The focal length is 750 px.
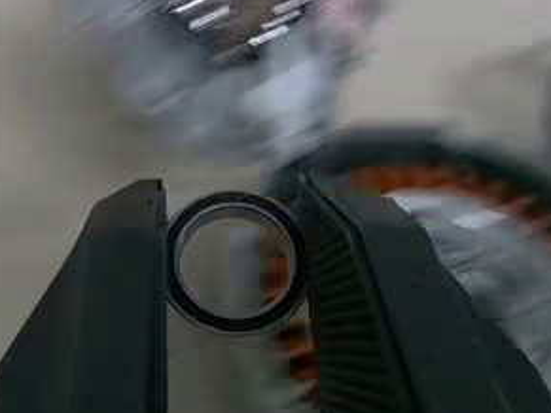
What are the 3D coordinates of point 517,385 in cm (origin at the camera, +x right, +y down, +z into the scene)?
(2.0, 1.5, 6.8)

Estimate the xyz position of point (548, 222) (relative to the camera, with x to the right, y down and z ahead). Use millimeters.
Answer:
(60, 3, 175)

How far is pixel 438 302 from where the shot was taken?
73 mm

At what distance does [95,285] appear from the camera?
0.235ft

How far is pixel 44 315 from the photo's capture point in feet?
0.229

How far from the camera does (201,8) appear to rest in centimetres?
14.0

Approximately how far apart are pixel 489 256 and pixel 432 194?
0.018 m

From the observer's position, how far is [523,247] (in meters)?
0.168

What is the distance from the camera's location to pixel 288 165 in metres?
0.162

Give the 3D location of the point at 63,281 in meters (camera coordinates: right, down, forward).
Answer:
(-0.022, 0.008, 0.075)

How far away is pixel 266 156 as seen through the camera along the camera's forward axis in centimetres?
15.8

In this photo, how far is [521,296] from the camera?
0.160 meters

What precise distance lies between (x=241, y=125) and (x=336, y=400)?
0.257ft

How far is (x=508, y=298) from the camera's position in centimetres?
15.8
